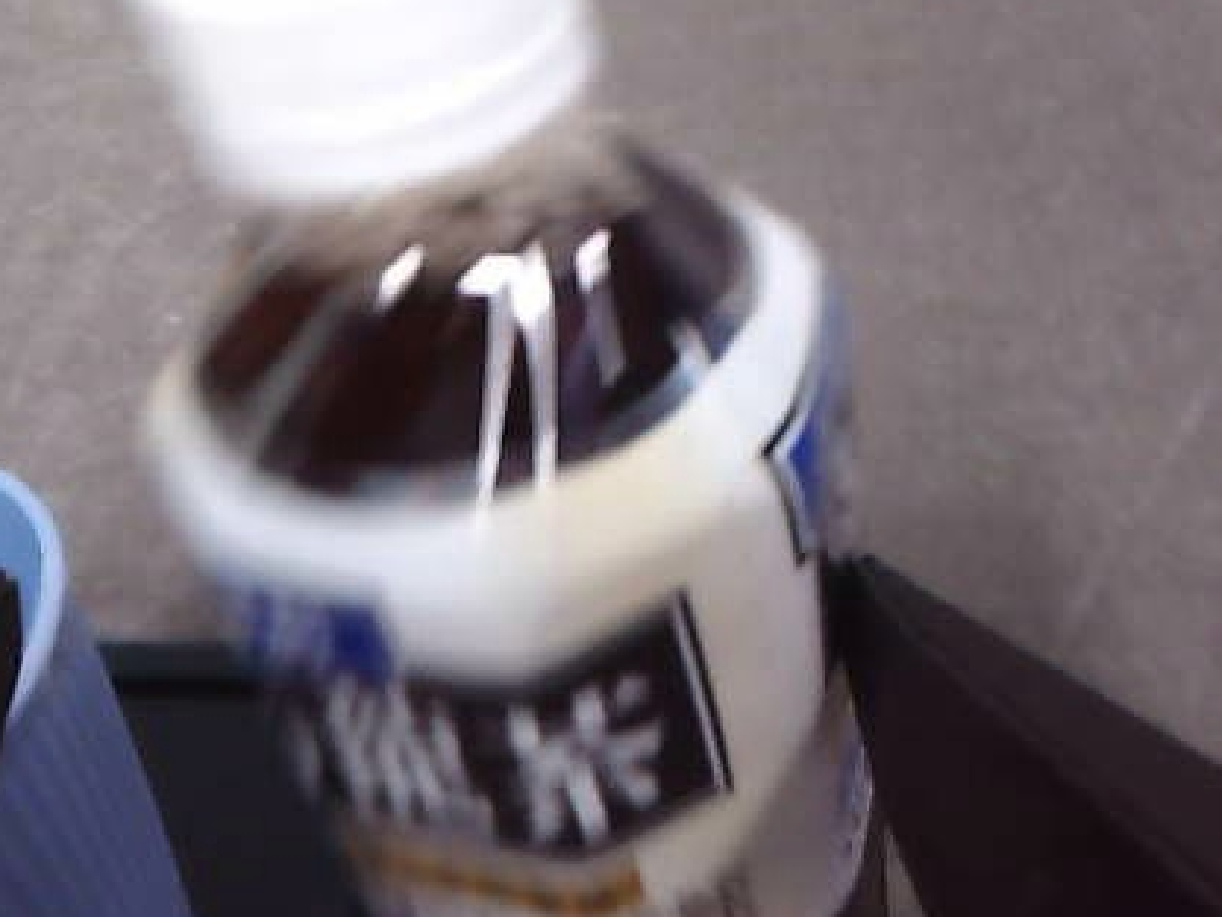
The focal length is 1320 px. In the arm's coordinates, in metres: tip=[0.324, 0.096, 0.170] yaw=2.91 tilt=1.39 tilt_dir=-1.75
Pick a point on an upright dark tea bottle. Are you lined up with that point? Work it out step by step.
Upright dark tea bottle: at (494, 474)
Going straight down, the gripper lands at: (439, 607)
Offset right in the image ≈ 0.011 m
Offset up in the image ≈ -0.016 m (as if seen from straight overhead; perspective puts the point's pixel above the landing spot)
Image right, in the arm's axes = (cos(yaw), sin(yaw)) = (cos(2.91), sin(2.91)) = (-0.973, 0.230)
Image up, in the arm's axes = (-sin(yaw), cos(yaw)) = (-0.230, -0.973)
Move = offset right × image right + offset up × image up = 0.011 × (-0.973, 0.230) + (-0.016) × (-0.230, -0.973) = (-0.007, 0.018) m
Goal = tip + move = (0.324, 0.096) + (-0.007, 0.018) = (0.317, 0.114) m
Length of the move = √((-0.007)² + 0.018²) = 0.019 m
Lined up (within 0.02 m)? 0.019 < 0.02, so yes
